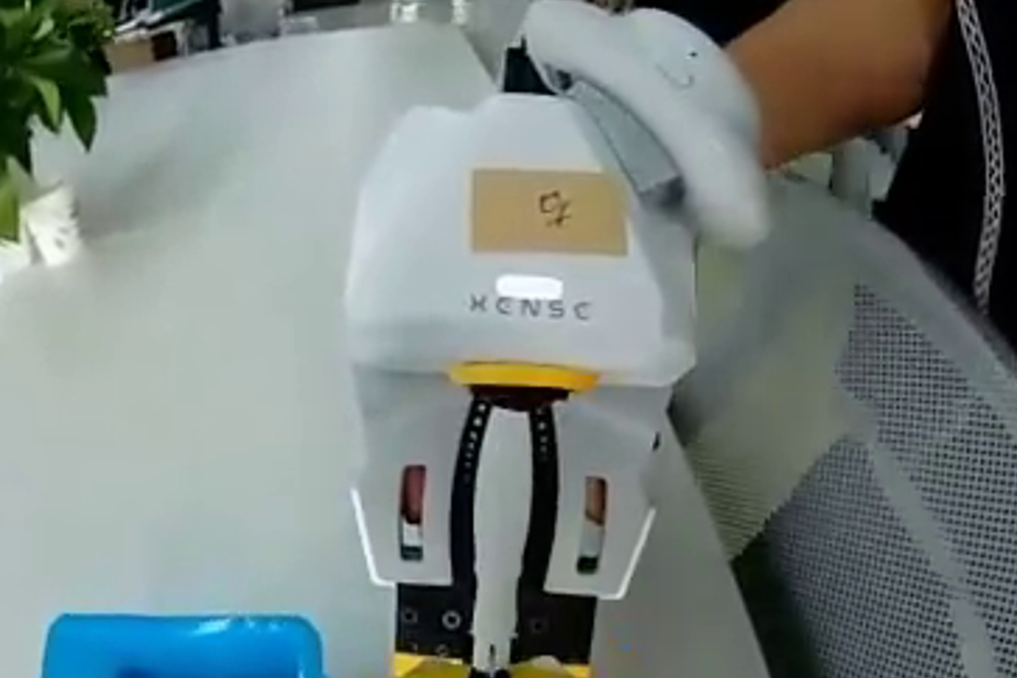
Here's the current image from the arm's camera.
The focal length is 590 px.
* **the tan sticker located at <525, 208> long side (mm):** 26
